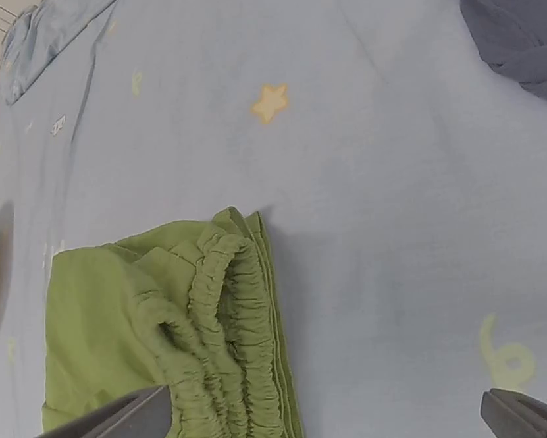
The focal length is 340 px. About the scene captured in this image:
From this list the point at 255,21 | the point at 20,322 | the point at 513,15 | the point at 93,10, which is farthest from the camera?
the point at 93,10

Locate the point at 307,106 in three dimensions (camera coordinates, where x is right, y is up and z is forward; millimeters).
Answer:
(23, 79, 233)

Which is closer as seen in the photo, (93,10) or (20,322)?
(20,322)

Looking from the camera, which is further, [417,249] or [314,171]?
[314,171]

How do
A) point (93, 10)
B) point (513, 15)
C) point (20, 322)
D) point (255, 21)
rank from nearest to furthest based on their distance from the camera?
point (513, 15) → point (255, 21) → point (20, 322) → point (93, 10)

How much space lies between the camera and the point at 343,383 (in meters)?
0.17

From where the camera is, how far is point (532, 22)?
0.480 feet

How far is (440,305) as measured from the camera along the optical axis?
151 millimetres

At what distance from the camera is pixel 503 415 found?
0.217 ft

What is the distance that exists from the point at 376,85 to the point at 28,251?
0.52m

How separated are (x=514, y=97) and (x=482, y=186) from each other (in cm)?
5.7

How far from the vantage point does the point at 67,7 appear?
67.7 centimetres

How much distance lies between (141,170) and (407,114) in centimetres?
25.2

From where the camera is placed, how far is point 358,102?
21.0cm

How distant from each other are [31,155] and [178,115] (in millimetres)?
448

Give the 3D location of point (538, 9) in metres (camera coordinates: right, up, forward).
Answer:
(0.152, 0.127, 0.145)

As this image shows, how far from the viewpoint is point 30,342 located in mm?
395

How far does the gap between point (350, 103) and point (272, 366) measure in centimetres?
17.0

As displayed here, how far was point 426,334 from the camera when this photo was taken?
5.94 inches

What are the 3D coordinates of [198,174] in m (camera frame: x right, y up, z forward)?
(-0.061, 0.036, 0.276)

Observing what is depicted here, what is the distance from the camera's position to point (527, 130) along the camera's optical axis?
146 mm

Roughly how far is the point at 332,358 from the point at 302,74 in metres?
0.20
